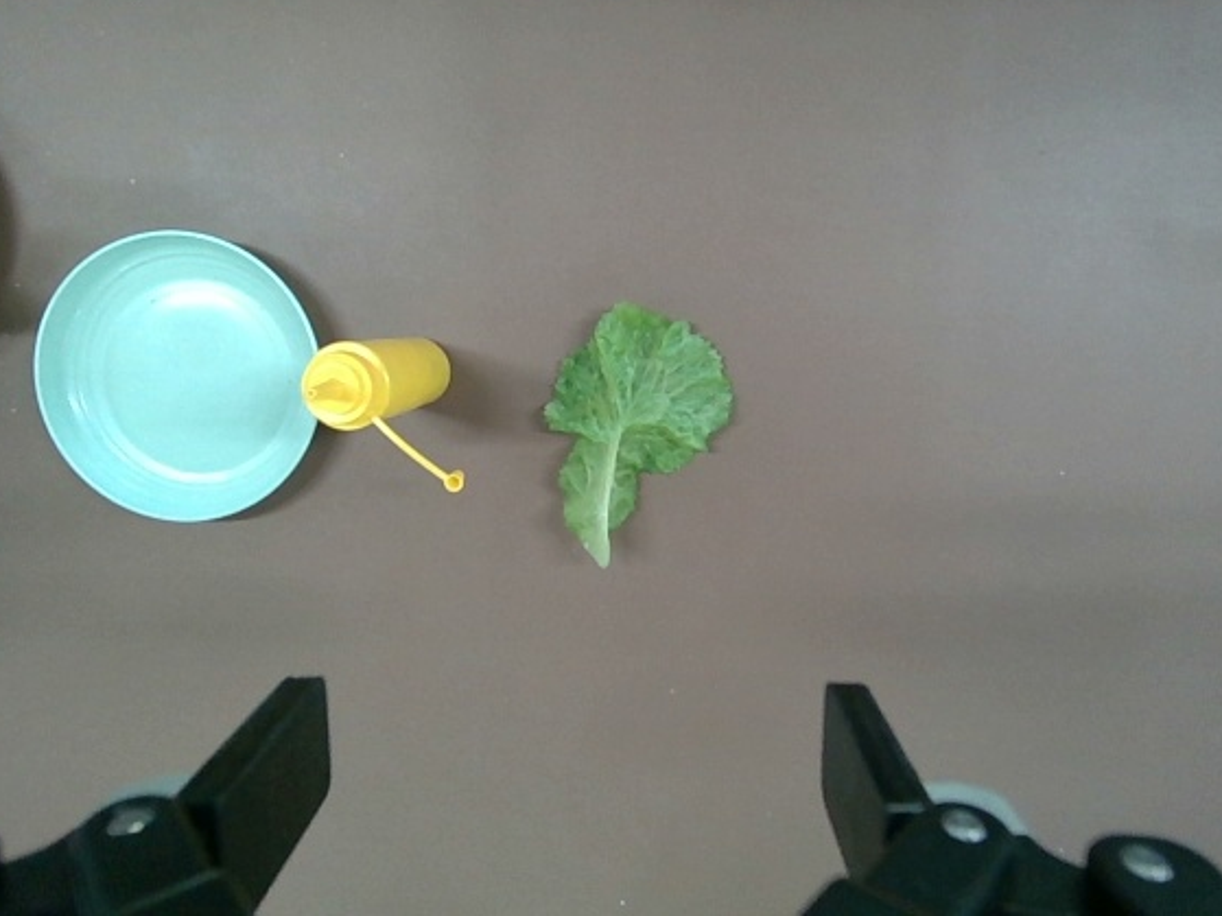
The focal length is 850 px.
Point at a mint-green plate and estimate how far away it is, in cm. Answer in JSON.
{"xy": [175, 346], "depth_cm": 58.8}
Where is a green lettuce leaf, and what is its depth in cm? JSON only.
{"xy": [641, 396], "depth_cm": 57.2}
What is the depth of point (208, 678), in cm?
61.8
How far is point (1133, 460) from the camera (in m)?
0.584
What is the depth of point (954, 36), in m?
0.560
